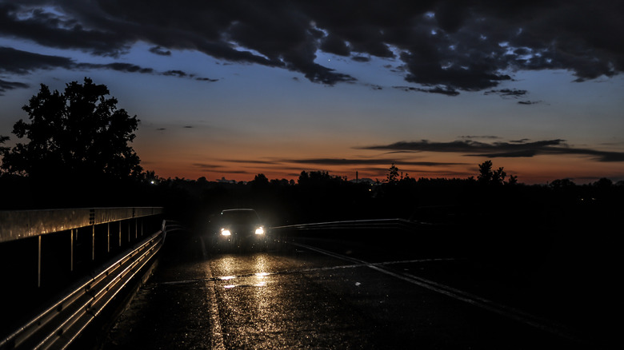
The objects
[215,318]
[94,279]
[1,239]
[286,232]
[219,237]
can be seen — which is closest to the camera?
[1,239]

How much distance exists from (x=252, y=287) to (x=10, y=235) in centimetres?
570

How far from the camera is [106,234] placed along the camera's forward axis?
35.1 ft

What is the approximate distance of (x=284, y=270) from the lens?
1193 cm

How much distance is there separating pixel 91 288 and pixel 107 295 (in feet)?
3.00

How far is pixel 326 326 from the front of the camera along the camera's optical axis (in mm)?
6406

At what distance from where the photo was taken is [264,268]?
12.3 meters

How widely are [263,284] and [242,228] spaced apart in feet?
26.9

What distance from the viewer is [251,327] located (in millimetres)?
6492

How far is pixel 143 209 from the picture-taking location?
1518 cm

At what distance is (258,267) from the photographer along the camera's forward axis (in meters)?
12.7

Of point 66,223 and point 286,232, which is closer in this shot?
point 66,223

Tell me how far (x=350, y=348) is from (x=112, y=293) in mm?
3356

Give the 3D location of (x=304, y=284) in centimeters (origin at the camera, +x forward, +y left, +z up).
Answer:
(967, 14, -203)

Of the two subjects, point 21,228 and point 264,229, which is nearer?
point 21,228

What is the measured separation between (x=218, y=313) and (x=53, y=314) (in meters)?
3.34

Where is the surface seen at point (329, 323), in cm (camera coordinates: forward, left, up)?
(657, -22, -186)

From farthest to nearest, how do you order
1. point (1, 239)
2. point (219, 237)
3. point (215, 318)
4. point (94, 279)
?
point (219, 237)
point (215, 318)
point (94, 279)
point (1, 239)

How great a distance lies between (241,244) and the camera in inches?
726

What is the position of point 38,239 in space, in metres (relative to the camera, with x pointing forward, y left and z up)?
(5.39, 2.81, -0.66)

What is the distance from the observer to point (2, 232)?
13.5ft

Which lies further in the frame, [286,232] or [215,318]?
[286,232]

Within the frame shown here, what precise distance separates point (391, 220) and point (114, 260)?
14546 millimetres
